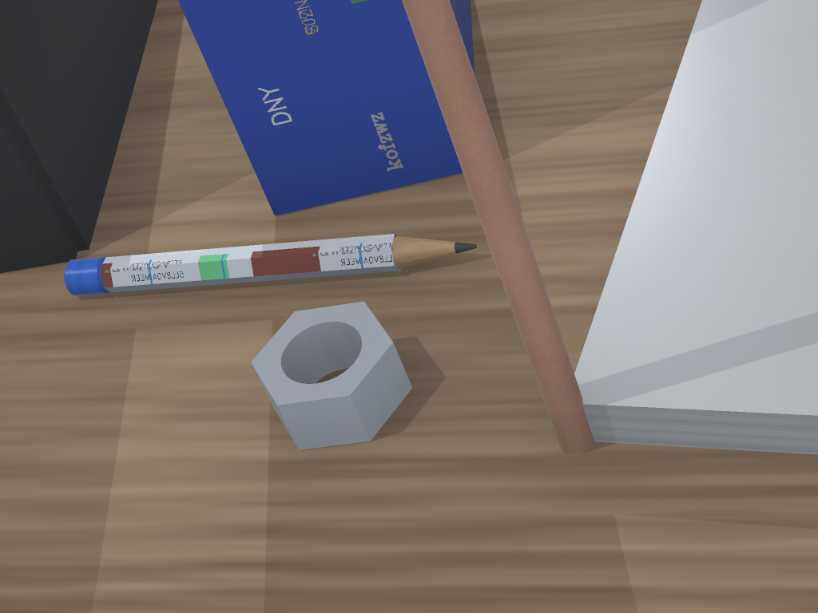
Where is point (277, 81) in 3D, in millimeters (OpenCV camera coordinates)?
(-35, -60, 518)

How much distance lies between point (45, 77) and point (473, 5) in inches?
5.23

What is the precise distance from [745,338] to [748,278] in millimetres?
20

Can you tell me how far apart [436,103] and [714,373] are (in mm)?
123

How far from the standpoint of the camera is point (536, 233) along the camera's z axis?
514mm

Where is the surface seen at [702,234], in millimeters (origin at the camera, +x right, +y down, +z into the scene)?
(72, -18, 476)

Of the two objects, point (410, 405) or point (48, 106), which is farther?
point (48, 106)

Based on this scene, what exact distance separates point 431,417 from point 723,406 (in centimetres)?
7.7

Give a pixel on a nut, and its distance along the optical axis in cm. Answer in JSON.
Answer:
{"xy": [324, 353], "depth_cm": 49.5}

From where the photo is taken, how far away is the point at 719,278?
0.464 m

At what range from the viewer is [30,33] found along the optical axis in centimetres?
54.8

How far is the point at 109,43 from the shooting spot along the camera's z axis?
0.603m

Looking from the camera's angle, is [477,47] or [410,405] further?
[477,47]

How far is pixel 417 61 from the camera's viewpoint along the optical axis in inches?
20.24

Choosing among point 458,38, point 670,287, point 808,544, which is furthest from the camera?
point 670,287

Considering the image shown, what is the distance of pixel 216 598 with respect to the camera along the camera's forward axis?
0.456 metres

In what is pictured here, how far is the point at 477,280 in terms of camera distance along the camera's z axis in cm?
50.8

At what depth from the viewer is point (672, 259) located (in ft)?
1.553
